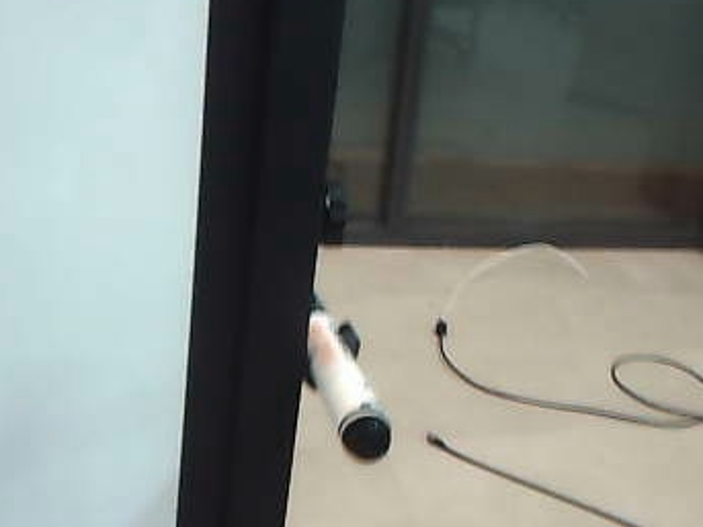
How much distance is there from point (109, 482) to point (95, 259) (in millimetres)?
84

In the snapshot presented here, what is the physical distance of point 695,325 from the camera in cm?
244.0

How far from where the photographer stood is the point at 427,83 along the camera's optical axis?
250.3 cm

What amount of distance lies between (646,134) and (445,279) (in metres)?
0.784

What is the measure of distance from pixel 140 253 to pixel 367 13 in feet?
7.153

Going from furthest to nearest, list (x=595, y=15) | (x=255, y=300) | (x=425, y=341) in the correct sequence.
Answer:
(x=595, y=15), (x=425, y=341), (x=255, y=300)

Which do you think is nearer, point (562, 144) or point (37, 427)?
point (37, 427)

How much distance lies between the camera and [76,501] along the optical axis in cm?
33.1

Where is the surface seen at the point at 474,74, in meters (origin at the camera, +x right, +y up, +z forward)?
(0.335, 0.516, 2.524)

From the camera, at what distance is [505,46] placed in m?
2.507

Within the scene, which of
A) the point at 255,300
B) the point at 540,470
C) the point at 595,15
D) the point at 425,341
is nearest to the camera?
the point at 255,300

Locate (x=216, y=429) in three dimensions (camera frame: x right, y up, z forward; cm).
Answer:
(-4.6, -5.7, 32.6)

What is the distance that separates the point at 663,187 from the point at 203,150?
2.720 metres

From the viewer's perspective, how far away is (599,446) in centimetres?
185.0

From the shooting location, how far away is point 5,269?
0.292 meters

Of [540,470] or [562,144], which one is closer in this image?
[540,470]

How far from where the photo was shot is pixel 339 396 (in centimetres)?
28.4

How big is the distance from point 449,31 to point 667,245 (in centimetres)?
101.7

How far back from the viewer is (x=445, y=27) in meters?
2.450

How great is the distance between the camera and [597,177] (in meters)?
2.747

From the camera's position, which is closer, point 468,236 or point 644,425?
point 644,425

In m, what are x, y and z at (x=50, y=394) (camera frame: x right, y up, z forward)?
(-0.096, -0.042, 0.312)

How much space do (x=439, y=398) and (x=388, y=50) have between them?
0.982m
